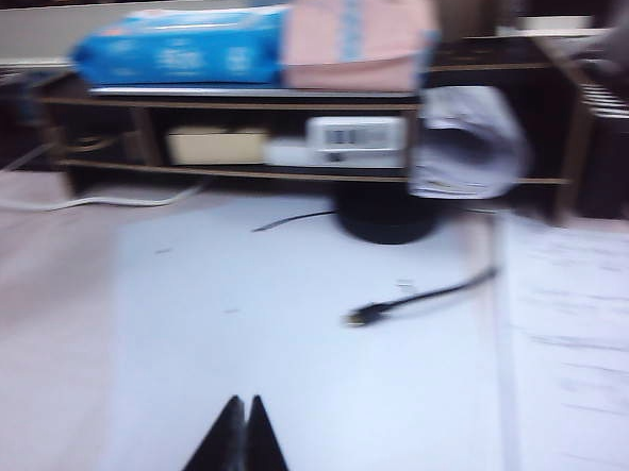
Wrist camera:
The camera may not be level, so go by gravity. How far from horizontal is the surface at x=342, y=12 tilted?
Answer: 36 deg
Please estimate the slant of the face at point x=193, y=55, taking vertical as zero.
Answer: 11 deg
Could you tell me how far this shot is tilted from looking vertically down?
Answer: 57 deg
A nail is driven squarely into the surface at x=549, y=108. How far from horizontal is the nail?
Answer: 2 deg
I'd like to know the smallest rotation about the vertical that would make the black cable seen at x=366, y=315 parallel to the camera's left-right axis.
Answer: 24 deg
